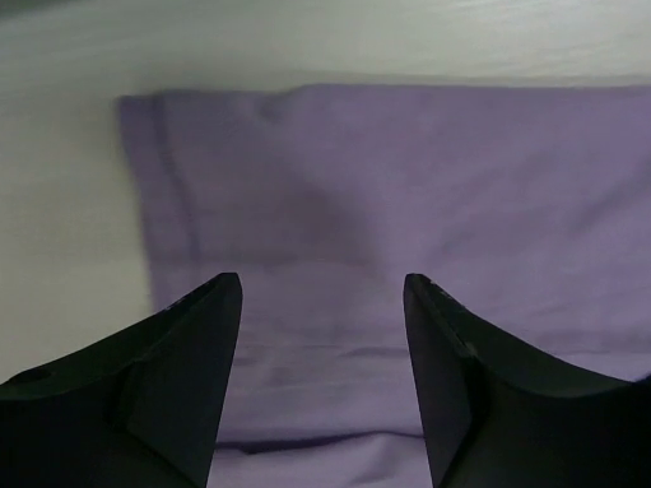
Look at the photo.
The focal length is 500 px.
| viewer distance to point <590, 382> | 7 cm |
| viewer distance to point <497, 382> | 7 cm |
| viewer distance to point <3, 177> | 17 cm |
